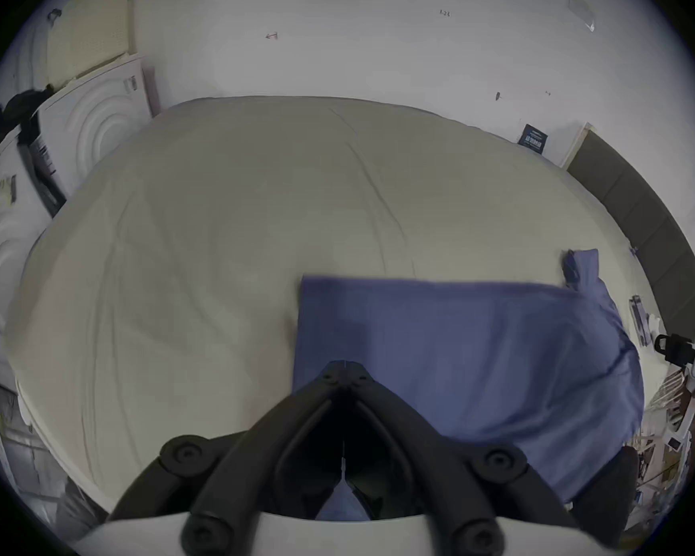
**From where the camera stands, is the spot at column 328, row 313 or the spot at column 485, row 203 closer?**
The spot at column 328, row 313, by the look of it.

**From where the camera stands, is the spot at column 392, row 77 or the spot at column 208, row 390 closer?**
The spot at column 208, row 390, by the look of it.

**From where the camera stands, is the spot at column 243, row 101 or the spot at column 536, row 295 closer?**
The spot at column 536, row 295, by the look of it.

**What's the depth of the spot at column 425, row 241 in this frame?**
Approximately 27.3 cm.

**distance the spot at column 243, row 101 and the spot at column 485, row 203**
Around 85.1 cm.

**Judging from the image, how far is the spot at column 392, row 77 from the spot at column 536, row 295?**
roughly 91.7 cm

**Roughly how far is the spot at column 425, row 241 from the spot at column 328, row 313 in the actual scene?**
About 15.6 cm, straight-line.

